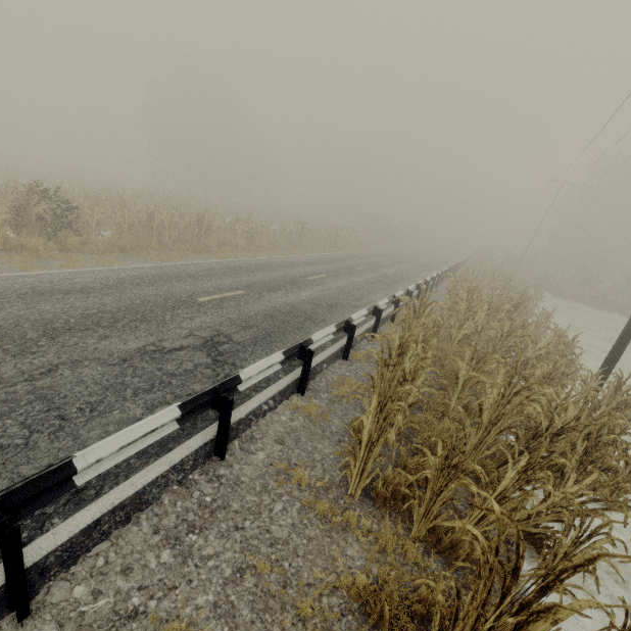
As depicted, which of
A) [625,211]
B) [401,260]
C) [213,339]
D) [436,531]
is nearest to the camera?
[436,531]

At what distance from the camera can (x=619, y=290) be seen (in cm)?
3358

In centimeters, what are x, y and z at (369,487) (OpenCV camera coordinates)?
(68, 220, 415)

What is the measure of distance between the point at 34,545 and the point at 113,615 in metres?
0.87

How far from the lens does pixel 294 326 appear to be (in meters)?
8.28

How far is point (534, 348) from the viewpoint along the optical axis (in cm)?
860

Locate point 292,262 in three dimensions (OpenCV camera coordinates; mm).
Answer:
(-1159, -2635, 16409)

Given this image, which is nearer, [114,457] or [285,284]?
[114,457]

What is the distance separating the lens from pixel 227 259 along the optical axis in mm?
14287

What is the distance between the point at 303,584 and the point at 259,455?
1.64m

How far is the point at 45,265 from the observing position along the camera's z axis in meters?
9.24

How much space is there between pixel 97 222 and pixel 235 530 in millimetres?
14006

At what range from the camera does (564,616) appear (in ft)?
5.78

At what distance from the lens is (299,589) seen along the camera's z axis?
2884 millimetres

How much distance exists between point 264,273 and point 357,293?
378 centimetres

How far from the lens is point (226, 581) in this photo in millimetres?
2821

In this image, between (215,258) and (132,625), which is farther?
(215,258)

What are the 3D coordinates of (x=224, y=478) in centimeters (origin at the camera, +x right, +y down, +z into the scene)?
(-107, 190, 379)

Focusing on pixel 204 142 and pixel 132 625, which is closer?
pixel 132 625

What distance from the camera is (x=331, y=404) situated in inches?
225

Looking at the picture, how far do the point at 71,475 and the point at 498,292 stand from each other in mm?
15616

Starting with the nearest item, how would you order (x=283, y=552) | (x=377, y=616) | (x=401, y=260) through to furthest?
(x=377, y=616) → (x=283, y=552) → (x=401, y=260)
